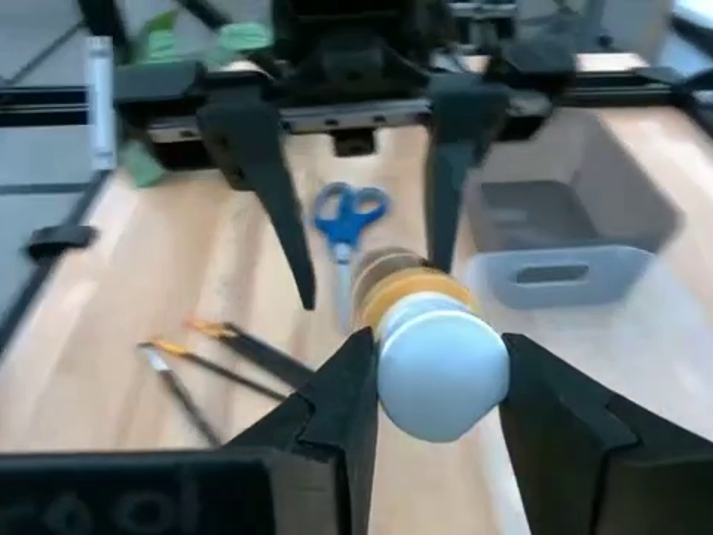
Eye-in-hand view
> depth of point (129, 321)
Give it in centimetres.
about 37.1 cm
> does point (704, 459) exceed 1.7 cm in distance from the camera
yes
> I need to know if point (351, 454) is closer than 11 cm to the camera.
yes
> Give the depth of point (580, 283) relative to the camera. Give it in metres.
about 0.368 m
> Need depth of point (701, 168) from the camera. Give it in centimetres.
about 53.6 cm
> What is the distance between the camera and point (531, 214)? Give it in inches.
about 18.3 in
